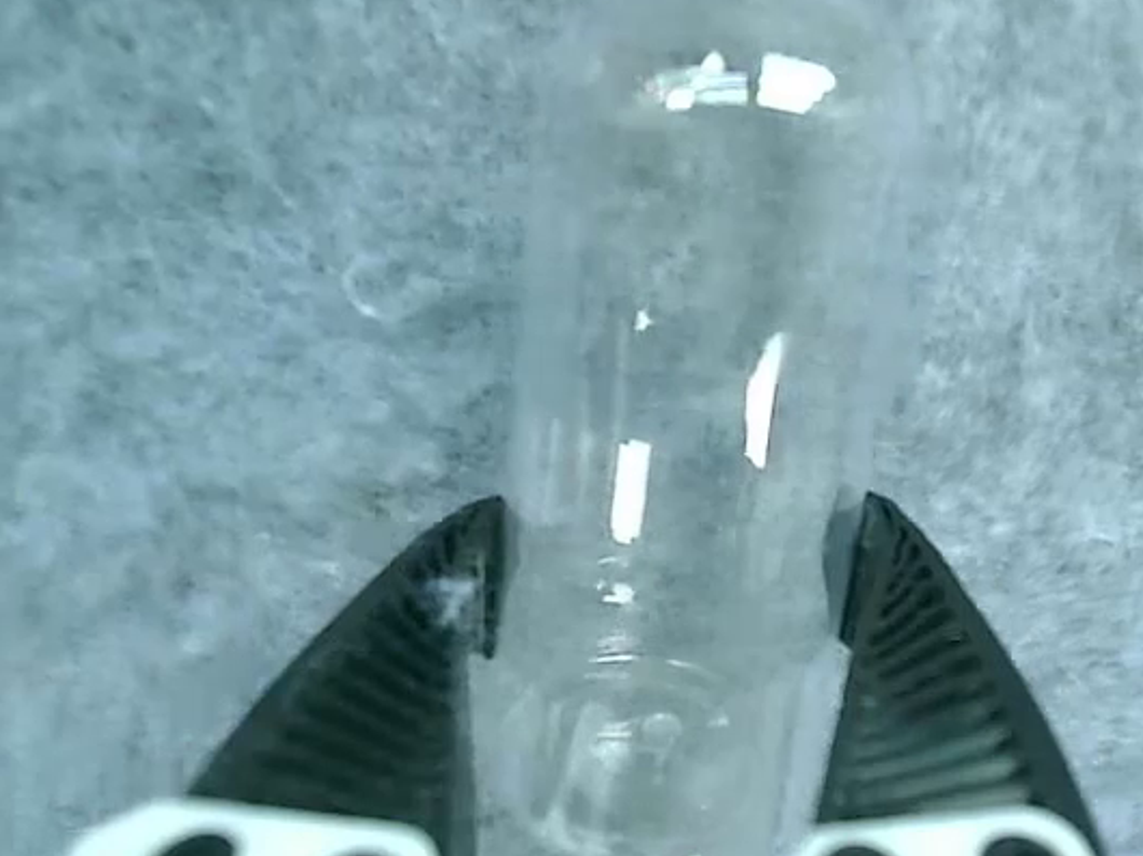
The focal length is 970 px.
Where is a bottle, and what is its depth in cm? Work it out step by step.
Position in the image: (717, 322)
Edges: (523, 332), (898, 370)
Span in the image = sqrt((898 - 523)^2 + (370 - 332)^2) = 377 px
Actual span ≈ 5.0 cm
Depth = focal length * actual span / span in the image = 970 * 5.0 / 377 = 12.9 cm
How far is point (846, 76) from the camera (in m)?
0.116
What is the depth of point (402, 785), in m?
0.083
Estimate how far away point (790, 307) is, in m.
0.120
